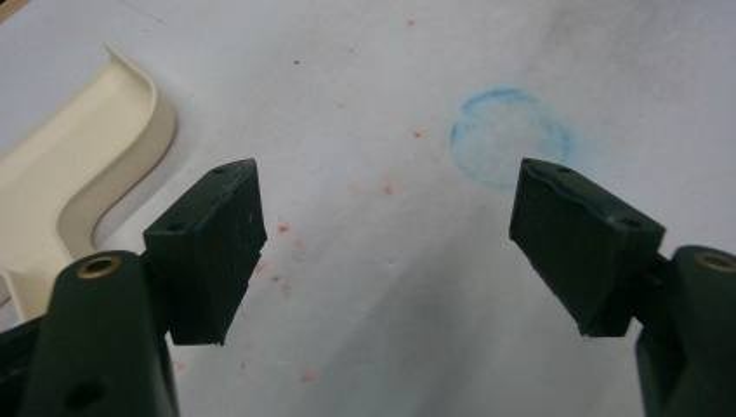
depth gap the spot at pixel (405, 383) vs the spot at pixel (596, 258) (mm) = 45
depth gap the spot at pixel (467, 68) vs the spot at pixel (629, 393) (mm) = 66
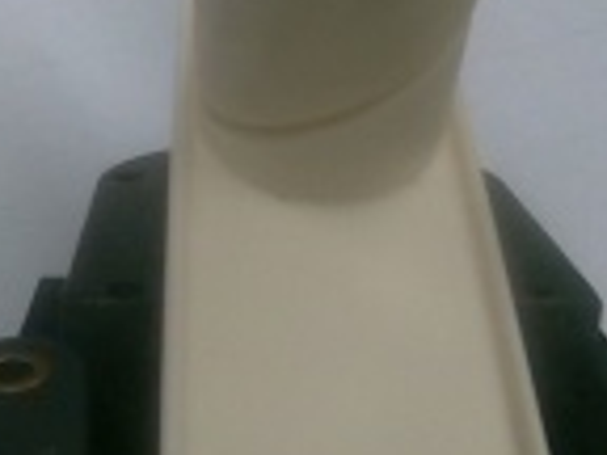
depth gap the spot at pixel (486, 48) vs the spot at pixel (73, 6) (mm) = 40
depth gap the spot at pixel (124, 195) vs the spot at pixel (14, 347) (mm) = 23
